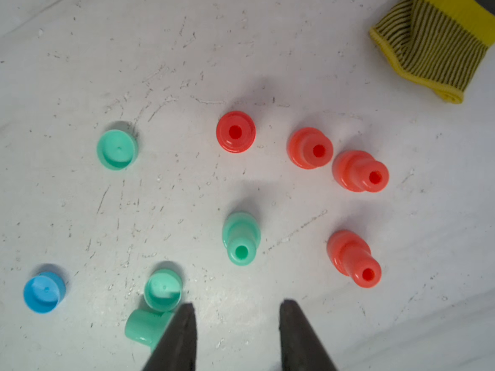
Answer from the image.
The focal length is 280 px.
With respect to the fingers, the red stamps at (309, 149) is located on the right.
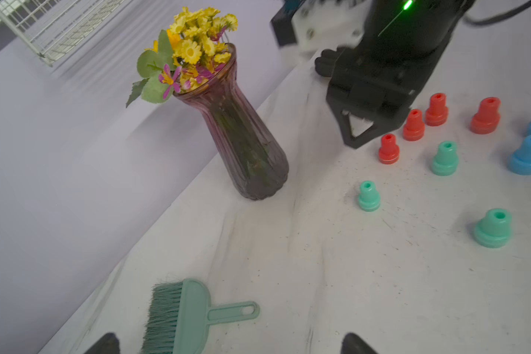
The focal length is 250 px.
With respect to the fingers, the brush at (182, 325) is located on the left.
